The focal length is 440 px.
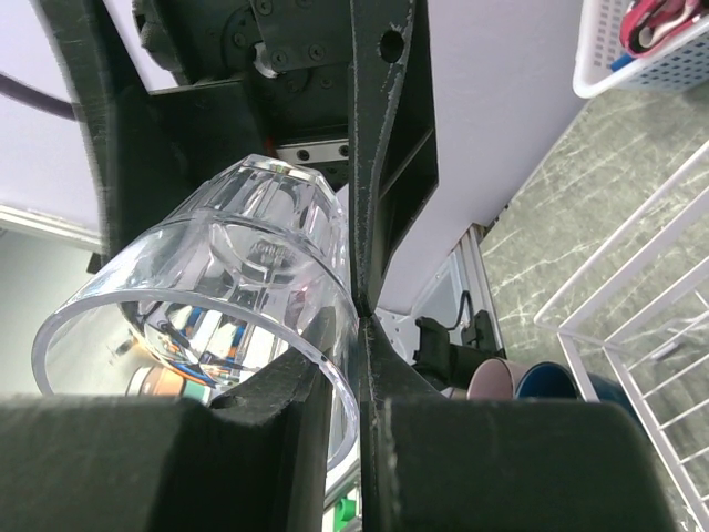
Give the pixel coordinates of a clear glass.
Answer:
[221, 255]

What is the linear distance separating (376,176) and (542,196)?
58.4 cm

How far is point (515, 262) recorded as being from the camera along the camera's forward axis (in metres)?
0.67

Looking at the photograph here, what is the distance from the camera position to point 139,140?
160 mm

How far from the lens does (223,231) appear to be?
114mm

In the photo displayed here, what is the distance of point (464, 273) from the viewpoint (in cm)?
79.6

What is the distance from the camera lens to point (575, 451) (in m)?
0.03

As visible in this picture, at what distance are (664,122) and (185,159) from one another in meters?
0.51

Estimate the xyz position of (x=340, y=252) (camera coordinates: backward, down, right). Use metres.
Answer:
(-0.141, -0.004, -0.007)

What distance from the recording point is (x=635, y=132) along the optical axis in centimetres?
50.8

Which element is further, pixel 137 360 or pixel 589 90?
pixel 589 90

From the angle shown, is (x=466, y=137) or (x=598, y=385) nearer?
(x=598, y=385)

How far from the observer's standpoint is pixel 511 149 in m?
0.72

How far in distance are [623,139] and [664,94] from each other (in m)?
0.06

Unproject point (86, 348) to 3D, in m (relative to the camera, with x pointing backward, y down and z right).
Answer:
(-0.118, 0.023, -0.075)

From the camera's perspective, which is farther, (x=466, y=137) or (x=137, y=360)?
(x=466, y=137)

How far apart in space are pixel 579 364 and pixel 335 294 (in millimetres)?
314

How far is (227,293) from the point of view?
3.66 inches
